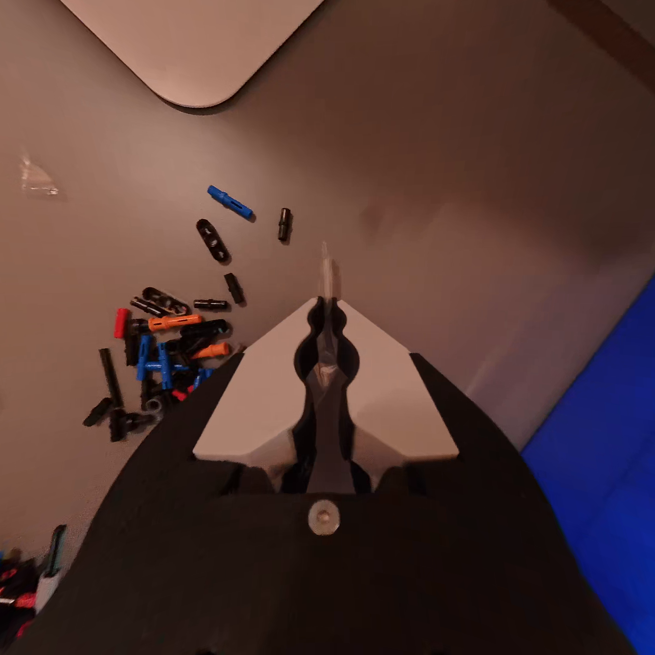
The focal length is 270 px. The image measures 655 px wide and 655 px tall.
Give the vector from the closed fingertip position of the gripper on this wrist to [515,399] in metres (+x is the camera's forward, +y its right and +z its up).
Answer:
(0.017, 0.115, -0.059)

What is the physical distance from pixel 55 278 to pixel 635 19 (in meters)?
0.352

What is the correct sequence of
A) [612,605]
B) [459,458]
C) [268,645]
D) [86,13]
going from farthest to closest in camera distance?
[86,13] → [612,605] → [459,458] → [268,645]

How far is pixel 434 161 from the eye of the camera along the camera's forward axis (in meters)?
0.155

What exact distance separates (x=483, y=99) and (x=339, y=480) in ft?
0.765

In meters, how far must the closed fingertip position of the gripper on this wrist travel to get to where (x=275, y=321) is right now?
0.032

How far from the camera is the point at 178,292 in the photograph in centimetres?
14.8

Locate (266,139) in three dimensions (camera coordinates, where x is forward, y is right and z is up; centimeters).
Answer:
(14.6, -3.2, 10.0)

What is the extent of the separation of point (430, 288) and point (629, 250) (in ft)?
0.420

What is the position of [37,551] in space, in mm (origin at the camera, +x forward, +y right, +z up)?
(148, -157, -121)

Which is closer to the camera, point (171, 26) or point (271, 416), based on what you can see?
point (271, 416)

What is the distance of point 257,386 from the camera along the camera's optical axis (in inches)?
3.20

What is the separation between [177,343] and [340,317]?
0.087 m

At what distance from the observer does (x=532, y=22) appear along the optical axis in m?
0.154

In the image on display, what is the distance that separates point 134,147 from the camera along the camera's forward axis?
0.141m

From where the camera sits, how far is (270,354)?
9.4 centimetres

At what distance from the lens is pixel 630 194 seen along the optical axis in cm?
16.6

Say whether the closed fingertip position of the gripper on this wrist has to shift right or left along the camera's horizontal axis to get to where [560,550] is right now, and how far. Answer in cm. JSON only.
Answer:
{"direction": "right", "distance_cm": 4.1}

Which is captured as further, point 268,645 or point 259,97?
point 259,97

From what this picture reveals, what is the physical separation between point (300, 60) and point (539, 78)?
0.135 metres

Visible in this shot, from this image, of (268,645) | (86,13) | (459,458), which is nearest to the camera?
(268,645)

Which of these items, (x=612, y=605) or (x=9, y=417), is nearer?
(x=612, y=605)

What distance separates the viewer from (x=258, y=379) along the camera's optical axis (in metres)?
0.084

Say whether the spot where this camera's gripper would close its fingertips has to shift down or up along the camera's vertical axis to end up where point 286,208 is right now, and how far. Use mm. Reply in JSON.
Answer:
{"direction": "up", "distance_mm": 48}

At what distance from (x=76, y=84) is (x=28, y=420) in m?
0.173

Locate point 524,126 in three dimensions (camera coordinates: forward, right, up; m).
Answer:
(0.158, 0.113, 0.116)

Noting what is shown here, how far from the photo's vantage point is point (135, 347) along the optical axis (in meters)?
0.143
